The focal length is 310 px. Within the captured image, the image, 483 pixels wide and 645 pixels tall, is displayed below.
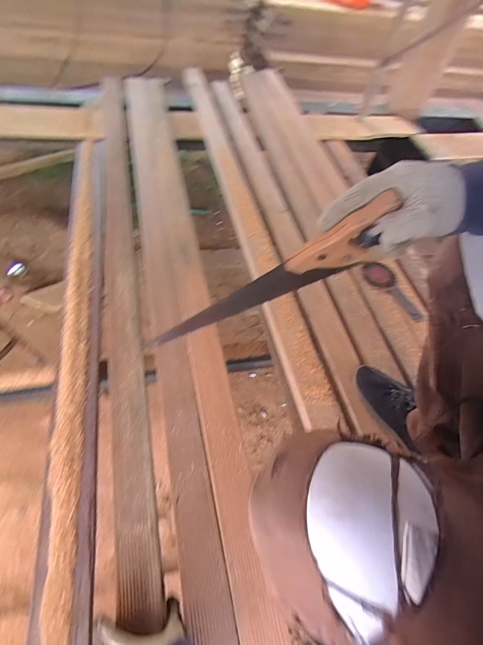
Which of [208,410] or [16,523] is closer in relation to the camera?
[208,410]

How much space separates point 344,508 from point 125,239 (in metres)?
0.798

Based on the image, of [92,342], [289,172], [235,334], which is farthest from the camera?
[289,172]

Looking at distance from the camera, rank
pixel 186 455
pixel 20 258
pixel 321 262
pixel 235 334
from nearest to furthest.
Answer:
1. pixel 321 262
2. pixel 186 455
3. pixel 235 334
4. pixel 20 258

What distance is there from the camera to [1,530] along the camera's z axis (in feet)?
4.097

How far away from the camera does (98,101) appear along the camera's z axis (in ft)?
4.195

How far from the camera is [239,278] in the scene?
7.134 ft

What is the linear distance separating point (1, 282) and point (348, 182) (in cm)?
192.4

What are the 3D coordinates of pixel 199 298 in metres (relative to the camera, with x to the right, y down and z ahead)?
(-0.104, -0.060, 0.774)

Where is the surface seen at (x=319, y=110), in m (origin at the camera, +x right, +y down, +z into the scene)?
(0.352, -0.957, 1.420)

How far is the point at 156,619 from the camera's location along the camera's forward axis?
0.437 metres

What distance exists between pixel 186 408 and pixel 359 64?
2.300 metres

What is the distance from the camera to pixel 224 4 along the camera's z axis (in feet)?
5.203

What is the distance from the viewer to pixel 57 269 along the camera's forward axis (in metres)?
1.952

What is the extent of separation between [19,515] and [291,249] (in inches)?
57.79

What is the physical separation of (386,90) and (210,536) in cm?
248.2

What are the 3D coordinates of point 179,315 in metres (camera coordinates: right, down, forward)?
(-0.144, -0.016, 0.736)

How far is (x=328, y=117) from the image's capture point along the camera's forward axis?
4.746ft

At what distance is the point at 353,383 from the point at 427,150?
123.5 cm

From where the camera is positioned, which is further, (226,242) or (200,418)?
(226,242)

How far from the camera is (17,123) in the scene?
49.61 inches

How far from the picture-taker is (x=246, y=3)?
178.0 centimetres
